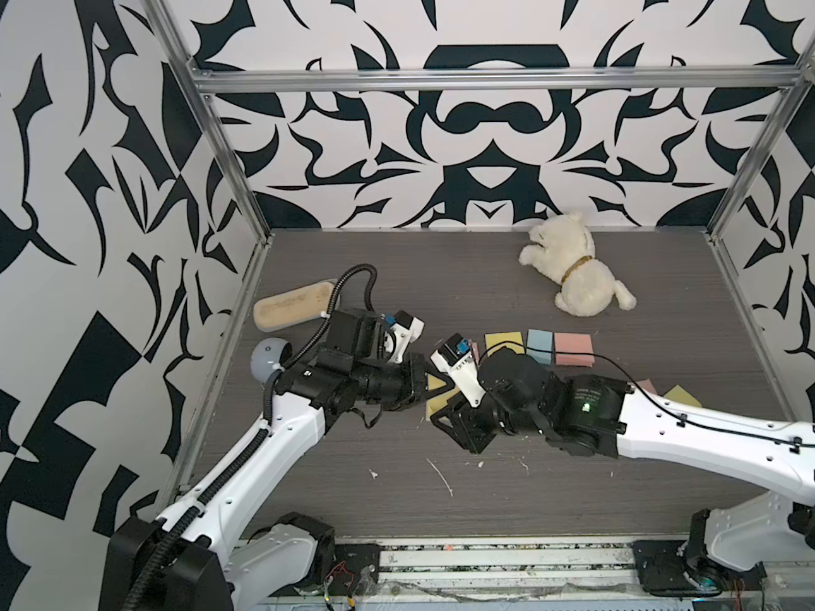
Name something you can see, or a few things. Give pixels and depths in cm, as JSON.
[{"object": "white plush dog toy", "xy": [562, 249], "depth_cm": 105.4}]
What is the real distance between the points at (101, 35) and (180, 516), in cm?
71.9
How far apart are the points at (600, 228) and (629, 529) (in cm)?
72.7
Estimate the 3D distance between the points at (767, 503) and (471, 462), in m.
0.468
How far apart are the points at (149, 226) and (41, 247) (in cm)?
22.0
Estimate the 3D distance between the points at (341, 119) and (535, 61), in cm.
42.0
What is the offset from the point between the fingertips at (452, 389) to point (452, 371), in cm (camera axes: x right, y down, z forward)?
0.6, -5.4, -13.3
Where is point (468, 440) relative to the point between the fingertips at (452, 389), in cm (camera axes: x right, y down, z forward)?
2.7, 2.9, -15.5
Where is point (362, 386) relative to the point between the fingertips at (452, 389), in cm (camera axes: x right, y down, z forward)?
-12.0, -2.8, -10.6
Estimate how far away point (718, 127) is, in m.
1.044
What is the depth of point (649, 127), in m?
1.045
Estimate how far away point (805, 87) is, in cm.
94.2
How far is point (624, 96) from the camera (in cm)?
99.8
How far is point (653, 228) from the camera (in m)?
1.263
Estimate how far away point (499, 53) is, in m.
0.917
